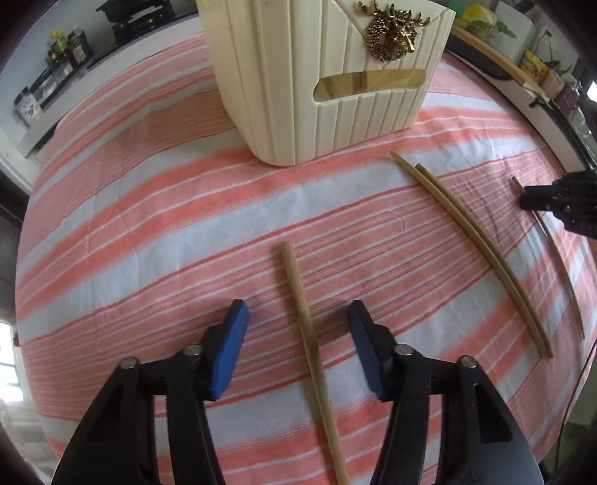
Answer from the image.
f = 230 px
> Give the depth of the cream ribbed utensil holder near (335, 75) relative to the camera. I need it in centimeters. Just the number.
9.7
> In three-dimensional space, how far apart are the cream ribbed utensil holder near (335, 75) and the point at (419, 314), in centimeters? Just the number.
14.3
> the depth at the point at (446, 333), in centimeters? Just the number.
11.3
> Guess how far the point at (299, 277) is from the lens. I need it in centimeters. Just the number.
12.7
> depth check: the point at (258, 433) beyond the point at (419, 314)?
no
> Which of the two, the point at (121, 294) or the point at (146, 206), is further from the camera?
point at (146, 206)
